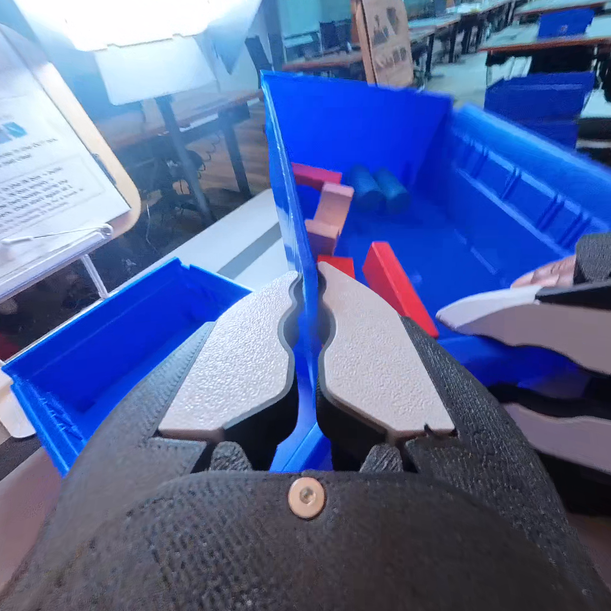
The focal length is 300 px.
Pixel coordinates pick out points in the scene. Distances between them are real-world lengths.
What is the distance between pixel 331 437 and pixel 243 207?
72.6 cm

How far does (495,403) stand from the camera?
71 mm

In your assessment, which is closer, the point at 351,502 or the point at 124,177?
the point at 351,502

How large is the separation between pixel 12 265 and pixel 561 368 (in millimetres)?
484

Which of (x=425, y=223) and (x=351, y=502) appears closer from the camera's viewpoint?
(x=351, y=502)

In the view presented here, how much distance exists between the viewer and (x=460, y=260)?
28.7 cm

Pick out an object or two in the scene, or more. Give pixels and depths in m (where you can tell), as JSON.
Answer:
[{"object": "smaller blue bin", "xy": [122, 340], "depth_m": 0.395}, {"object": "clear stand", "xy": [95, 277]}, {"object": "pink arch block", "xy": [332, 210], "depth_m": 0.267}, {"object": "big blue bin", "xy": [357, 132], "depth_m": 0.325}, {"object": "dark pink block", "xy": [314, 175], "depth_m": 0.301}]

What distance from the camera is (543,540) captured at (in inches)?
1.97

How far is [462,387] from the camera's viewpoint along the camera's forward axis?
0.244 ft

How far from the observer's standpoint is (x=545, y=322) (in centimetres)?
13.0

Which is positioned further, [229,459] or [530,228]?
[530,228]

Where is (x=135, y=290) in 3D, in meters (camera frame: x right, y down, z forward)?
(-0.215, -0.021, 0.386)

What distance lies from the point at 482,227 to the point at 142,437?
31.8cm

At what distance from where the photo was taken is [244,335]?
89 mm

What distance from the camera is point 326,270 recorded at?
0.121 metres

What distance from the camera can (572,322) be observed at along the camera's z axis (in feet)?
0.404

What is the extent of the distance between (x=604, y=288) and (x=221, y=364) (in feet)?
0.455

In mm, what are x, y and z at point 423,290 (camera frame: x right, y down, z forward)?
(101, -13, 257)
